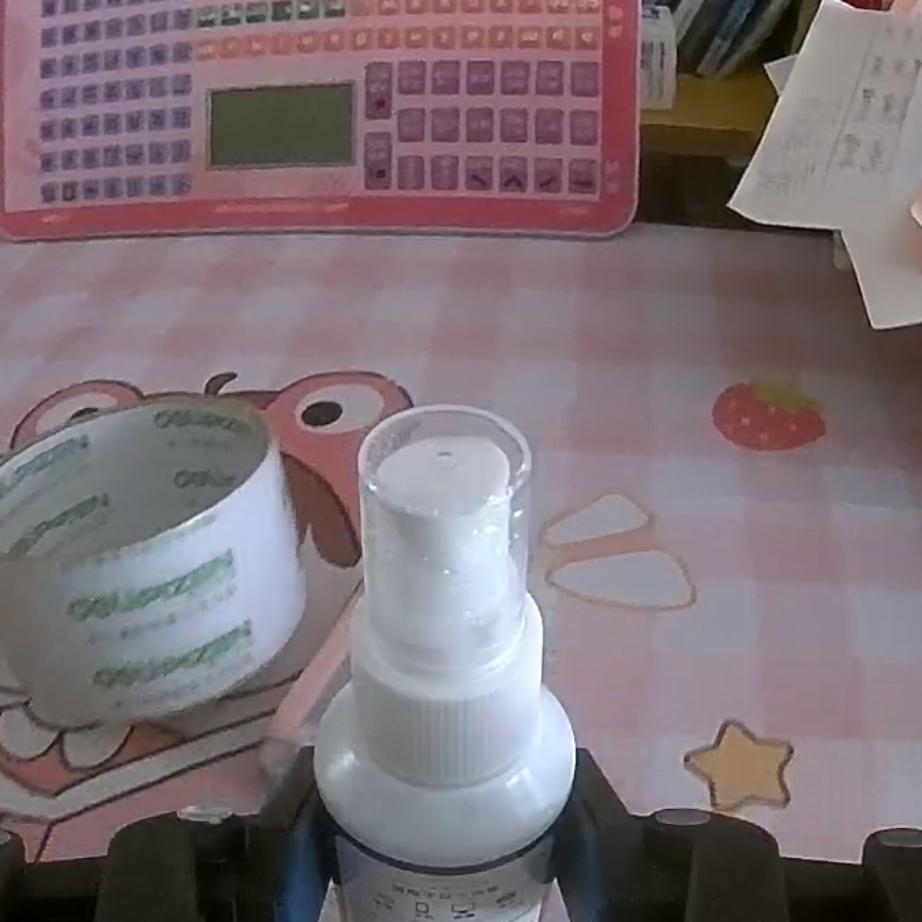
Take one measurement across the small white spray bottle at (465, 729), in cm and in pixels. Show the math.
Actual span ≈ 2.7 cm
Endpoints: (328, 709), (575, 746)
Span in the image = √((575 − 328)² + (746 − 709)²) = 250 px
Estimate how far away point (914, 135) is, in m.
0.296
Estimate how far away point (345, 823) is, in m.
0.109
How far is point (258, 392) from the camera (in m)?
0.349
